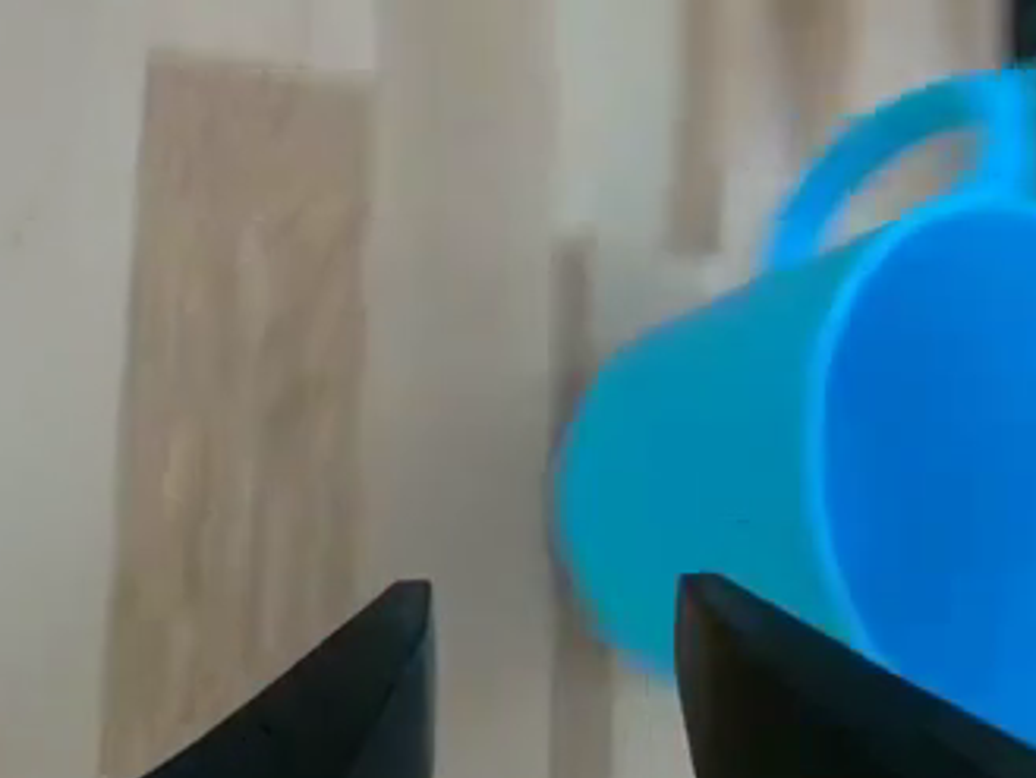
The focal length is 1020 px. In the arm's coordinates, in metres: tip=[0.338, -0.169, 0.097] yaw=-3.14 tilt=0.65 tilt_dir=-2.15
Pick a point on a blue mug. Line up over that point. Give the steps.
Blue mug: at (911, 439)
Where the gripper would land: (318, 628)
Gap right in the image ≈ 0.111 m
Gap up in the image ≈ 0.037 m
Image right, in the arm's axes = (cos(yaw), sin(yaw)) = (cos(-3.14), sin(-3.14)) = (-1.000, -0.002)
Image up, in the arm's axes = (-sin(yaw), cos(yaw)) = (0.002, -1.000)
Move = gap right × image right + gap up × image up = 0.111 × (-1.000, -0.002) + 0.037 × (0.002, -1.000) = (-0.111, -0.037) m
Target = tip + move = (0.338, -0.169) + (-0.111, -0.037) = (0.227, -0.206) m
Distance to move = √((-0.111)² + (-0.037)²) = 0.117 m
Lined up already (within 0.02 m)? 0.117 ≥ 0.02, so no
